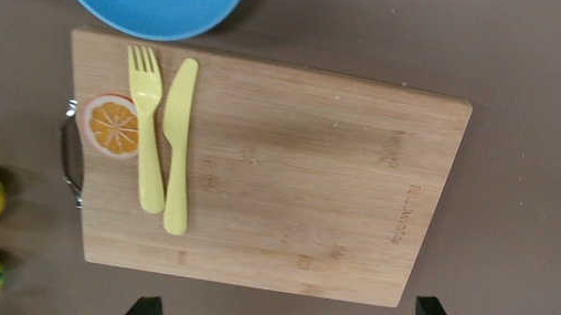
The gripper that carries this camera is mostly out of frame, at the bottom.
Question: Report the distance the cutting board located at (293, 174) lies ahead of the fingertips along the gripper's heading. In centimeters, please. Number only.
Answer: 22

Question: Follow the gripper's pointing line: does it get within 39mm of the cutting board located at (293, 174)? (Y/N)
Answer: Y.

